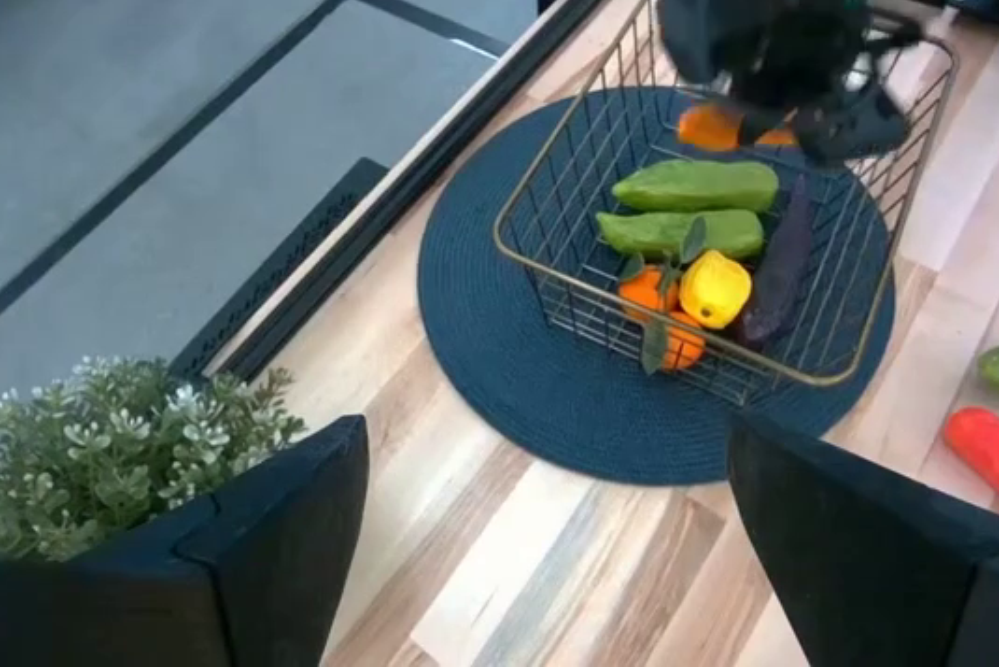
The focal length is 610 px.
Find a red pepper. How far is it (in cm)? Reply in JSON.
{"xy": [984, 441], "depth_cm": 38.5}
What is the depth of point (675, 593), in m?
0.39
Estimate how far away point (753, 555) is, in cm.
39.5
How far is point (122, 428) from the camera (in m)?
0.26
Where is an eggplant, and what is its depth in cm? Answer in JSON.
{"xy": [770, 309], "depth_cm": 43.5}
